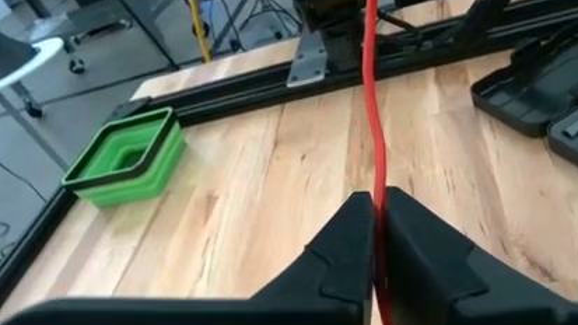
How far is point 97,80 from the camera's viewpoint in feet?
10.552

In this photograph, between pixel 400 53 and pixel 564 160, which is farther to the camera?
pixel 400 53

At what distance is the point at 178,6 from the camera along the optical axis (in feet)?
11.468

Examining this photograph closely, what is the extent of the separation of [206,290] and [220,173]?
0.522ft

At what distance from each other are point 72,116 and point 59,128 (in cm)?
10.5

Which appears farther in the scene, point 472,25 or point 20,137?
point 20,137

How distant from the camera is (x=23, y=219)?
2.201 m

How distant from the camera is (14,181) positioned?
8.313ft

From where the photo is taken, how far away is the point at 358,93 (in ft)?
1.772

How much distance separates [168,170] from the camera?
56.3 cm

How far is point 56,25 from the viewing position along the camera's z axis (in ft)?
10.022

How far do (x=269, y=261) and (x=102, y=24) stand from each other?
9.422ft

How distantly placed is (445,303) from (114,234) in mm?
512

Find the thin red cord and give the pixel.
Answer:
(378, 168)

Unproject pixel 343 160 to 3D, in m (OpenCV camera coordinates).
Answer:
(0.056, -0.002, 0.460)

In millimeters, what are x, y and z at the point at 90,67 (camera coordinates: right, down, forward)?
(-1472, -711, 3518)

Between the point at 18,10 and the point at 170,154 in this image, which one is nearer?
the point at 170,154

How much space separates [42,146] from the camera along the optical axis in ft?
6.516
